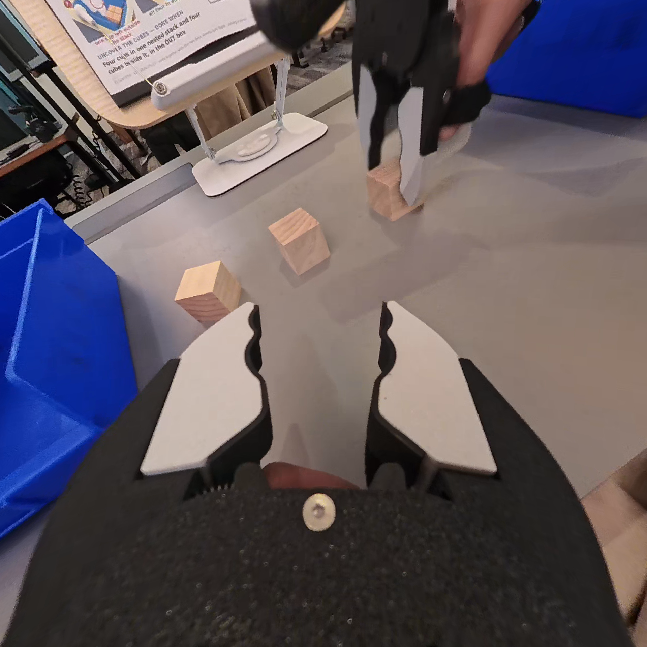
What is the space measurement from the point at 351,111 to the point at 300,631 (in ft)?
1.901

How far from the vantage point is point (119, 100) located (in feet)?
0.969

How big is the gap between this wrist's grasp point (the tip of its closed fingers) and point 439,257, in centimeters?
14.0

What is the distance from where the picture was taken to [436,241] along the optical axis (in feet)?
0.792

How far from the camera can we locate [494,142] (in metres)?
0.299

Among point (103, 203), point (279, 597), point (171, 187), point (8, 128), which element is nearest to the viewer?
point (279, 597)

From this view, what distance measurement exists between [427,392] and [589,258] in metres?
0.207

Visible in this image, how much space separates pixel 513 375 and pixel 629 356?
60 millimetres

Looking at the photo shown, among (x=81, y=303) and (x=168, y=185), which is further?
(x=168, y=185)

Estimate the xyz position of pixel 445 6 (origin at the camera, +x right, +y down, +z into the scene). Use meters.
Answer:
(0.067, -0.174, 0.149)

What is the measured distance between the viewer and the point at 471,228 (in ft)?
0.785

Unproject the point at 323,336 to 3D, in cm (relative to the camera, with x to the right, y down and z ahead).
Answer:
(0.0, 1.1, 22.0)

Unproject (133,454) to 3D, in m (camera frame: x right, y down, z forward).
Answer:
(-0.043, 0.030, 0.062)

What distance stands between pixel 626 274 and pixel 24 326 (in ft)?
1.236

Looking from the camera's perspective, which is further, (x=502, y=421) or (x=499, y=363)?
(x=499, y=363)

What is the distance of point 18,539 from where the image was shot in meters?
0.195

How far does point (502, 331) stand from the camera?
0.595ft

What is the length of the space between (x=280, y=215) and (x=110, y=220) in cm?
35.9

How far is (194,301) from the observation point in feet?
0.783

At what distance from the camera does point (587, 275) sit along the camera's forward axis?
0.610ft

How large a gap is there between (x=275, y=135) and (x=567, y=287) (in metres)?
0.477

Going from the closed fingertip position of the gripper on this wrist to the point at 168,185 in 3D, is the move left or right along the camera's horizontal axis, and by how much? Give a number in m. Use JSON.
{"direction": "left", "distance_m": 0.285}

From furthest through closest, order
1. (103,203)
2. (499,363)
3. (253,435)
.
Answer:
(103,203) → (499,363) → (253,435)

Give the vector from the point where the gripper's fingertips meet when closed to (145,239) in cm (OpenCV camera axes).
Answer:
(-26.5, -11.6, 26.2)

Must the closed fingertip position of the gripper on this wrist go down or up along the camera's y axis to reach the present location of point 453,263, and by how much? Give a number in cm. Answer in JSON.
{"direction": "up", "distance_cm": 4.0}

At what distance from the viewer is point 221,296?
0.793ft

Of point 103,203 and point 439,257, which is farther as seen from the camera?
point 103,203
